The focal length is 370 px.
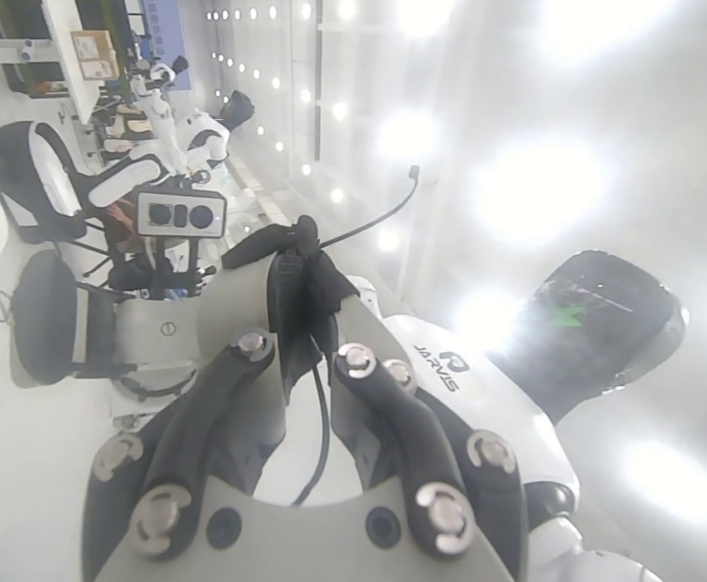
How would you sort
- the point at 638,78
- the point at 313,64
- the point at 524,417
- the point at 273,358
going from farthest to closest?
the point at 313,64 → the point at 638,78 → the point at 524,417 → the point at 273,358

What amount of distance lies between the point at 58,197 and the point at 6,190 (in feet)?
0.799

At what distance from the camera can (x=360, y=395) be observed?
8.9 centimetres

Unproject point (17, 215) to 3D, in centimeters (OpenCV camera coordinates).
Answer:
(-184.7, -41.5, 180.4)

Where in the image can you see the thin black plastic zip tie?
(414, 174)

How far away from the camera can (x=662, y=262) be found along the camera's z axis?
7.970 ft

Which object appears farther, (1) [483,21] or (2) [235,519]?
(1) [483,21]

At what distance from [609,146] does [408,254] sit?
2516 mm

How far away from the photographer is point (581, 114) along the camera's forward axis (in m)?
2.449

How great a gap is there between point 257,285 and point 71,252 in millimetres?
2880

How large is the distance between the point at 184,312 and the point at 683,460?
3.510 metres

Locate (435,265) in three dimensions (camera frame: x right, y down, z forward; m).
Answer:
(0.921, -0.323, 4.433)

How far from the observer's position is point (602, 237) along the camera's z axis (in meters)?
2.625

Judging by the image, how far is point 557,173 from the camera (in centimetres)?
258.8

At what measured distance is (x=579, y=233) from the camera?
2.715 m

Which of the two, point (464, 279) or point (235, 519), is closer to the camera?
point (235, 519)

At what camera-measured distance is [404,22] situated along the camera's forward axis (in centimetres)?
353.3

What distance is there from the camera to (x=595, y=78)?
2325 mm
